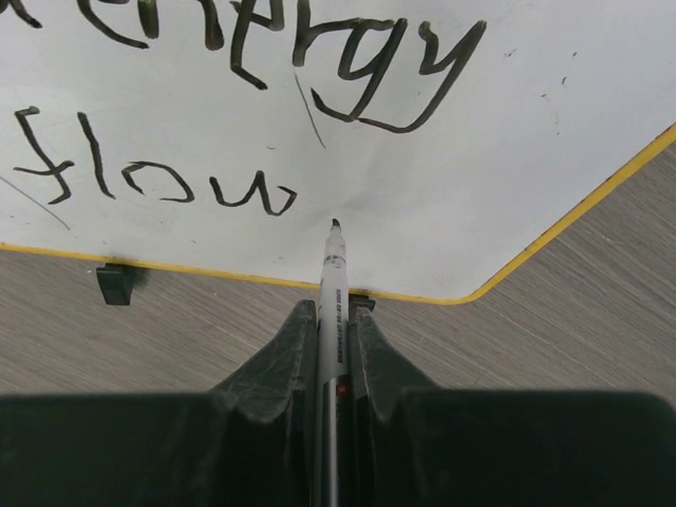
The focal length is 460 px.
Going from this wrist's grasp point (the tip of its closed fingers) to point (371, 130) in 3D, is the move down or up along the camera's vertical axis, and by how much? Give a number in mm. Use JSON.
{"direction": "up", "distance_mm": 62}

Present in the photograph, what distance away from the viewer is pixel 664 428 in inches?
1.31

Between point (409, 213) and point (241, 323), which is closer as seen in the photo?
point (409, 213)

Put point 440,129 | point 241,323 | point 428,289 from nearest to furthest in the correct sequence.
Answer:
1. point 440,129
2. point 428,289
3. point 241,323

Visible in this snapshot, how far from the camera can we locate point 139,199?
203mm

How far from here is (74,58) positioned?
0.451 feet

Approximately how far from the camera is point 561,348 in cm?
33.2

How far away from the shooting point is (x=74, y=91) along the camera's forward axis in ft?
0.490

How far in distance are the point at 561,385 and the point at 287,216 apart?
0.259 m

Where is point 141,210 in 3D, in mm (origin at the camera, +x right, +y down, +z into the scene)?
(-90, -20, 211)

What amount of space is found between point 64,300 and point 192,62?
0.210 metres

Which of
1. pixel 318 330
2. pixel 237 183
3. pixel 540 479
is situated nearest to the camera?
pixel 540 479

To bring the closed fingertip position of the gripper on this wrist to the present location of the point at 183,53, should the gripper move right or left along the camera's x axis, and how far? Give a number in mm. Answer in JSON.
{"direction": "left", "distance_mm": 44}

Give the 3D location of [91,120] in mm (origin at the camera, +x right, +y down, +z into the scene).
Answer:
(-86, -46, 161)

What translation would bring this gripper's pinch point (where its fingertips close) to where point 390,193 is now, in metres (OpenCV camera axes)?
(0.023, -0.044, 0.040)

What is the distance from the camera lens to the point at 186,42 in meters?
0.131

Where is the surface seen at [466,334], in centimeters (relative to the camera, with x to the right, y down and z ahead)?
(9.1, 5.7, 32.0)

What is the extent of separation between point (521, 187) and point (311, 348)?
0.383 ft

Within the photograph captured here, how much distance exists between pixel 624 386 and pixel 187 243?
337 mm

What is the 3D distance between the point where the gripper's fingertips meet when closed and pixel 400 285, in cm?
12.4

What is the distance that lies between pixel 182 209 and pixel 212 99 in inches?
2.84

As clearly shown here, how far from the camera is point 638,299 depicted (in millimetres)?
331

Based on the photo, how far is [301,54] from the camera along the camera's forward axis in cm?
13.3

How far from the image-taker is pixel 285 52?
0.132 m

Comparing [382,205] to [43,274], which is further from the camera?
[43,274]

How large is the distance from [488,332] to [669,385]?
16.5cm

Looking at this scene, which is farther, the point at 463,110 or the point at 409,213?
the point at 409,213
